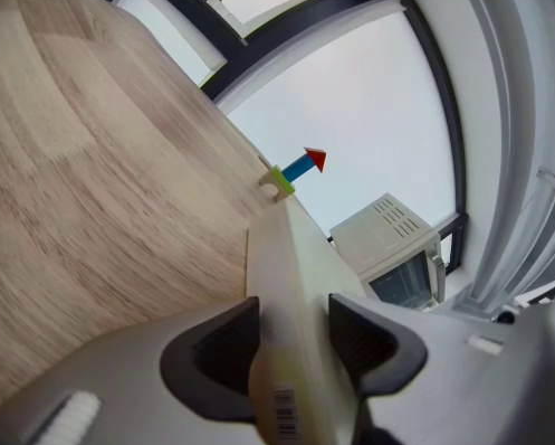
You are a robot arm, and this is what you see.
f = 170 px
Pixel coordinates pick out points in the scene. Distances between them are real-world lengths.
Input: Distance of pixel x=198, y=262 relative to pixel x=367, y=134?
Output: 932 millimetres
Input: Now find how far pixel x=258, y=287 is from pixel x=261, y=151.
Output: 765 millimetres
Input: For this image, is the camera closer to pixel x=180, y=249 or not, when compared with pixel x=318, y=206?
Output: yep
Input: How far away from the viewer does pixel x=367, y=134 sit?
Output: 727 millimetres
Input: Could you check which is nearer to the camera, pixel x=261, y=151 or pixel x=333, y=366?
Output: pixel x=333, y=366
